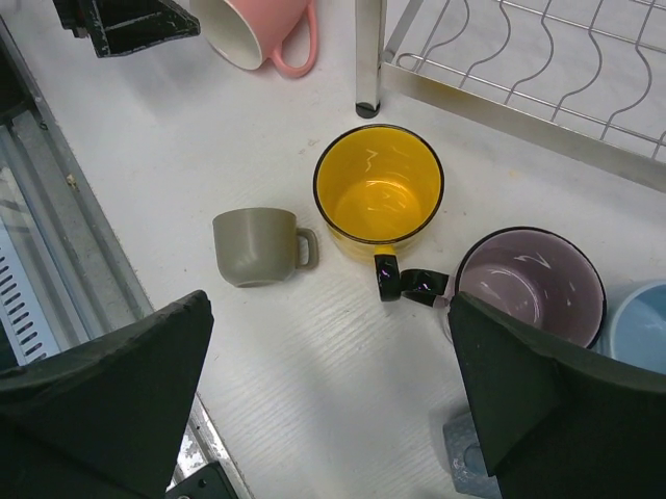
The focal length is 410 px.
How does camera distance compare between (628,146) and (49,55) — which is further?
(49,55)

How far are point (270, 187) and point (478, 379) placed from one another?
0.956ft

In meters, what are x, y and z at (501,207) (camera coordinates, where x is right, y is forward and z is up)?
(0.144, 0.349, 0.039)

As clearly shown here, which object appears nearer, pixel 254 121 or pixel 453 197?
pixel 453 197

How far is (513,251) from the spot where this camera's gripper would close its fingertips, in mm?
184

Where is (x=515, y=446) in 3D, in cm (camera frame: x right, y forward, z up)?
(4.4, 9.7, -4.7)

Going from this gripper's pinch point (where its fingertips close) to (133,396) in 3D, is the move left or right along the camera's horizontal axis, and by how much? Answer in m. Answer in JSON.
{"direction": "left", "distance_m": 0.044}

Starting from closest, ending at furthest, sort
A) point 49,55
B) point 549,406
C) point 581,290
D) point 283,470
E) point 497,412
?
point 549,406 < point 497,412 < point 581,290 < point 283,470 < point 49,55

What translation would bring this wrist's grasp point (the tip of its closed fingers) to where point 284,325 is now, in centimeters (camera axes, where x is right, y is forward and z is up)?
(-4.1, 19.3, -4.5)

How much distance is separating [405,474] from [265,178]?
275mm

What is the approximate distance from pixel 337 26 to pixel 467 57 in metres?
0.135

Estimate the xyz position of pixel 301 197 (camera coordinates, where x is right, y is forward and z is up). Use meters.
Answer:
(-0.030, 0.370, 0.050)

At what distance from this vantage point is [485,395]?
11.6 cm

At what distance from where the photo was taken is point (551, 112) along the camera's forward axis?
14.34 inches

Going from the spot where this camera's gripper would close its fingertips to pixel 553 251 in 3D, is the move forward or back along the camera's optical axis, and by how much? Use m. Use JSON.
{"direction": "forward", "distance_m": 0.109}

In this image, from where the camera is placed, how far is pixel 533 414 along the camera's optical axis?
0.289ft

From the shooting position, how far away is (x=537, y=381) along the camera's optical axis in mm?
86

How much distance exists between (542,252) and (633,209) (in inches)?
5.40

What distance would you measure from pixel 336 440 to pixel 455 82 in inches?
13.20

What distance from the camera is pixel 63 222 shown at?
392 millimetres

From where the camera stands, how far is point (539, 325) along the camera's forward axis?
308mm

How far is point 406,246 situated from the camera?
0.286 meters

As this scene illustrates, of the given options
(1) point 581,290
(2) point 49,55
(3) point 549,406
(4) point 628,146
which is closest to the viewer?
(3) point 549,406

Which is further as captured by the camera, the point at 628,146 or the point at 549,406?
the point at 628,146

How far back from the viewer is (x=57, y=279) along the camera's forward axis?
0.377m

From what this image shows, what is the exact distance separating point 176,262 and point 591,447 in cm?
35.3

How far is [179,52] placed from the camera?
0.426 meters
